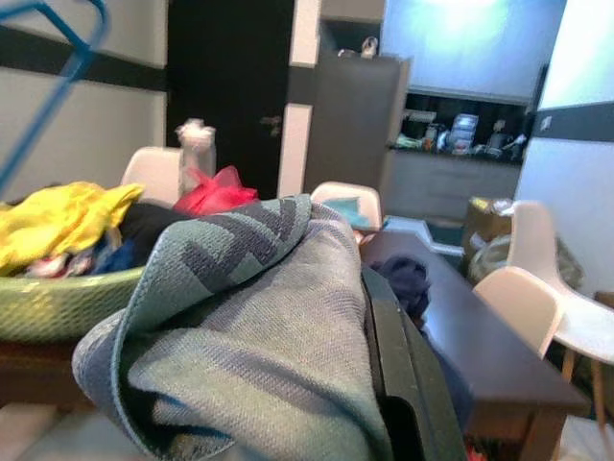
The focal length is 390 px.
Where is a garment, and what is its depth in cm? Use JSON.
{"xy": [241, 327], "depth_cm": 7.1}
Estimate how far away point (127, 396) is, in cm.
6.7
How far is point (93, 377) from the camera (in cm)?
7.6
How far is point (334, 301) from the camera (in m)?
0.08
